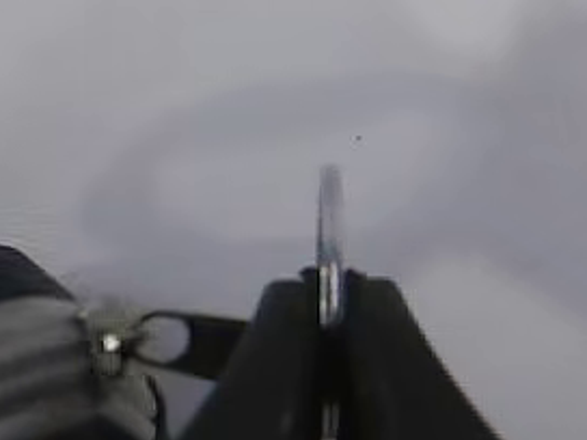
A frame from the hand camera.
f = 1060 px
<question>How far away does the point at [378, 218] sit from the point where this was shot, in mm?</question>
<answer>282 mm.</answer>
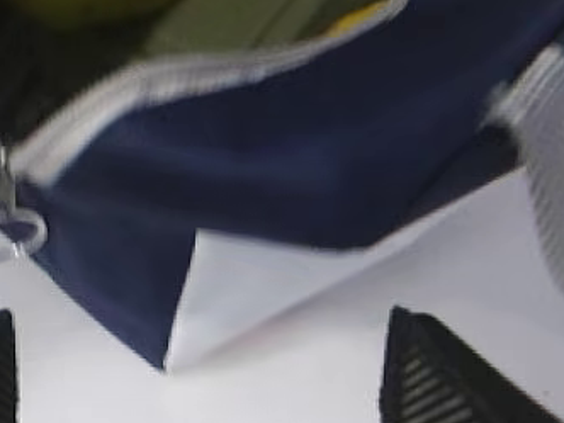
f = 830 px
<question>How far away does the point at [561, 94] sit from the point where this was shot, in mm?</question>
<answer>171 mm.</answer>
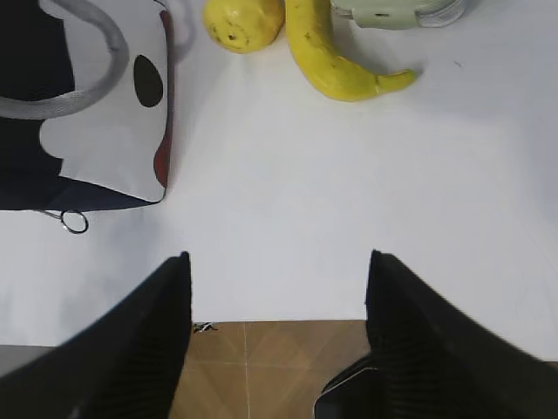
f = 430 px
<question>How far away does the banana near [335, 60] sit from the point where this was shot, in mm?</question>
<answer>329 mm.</answer>
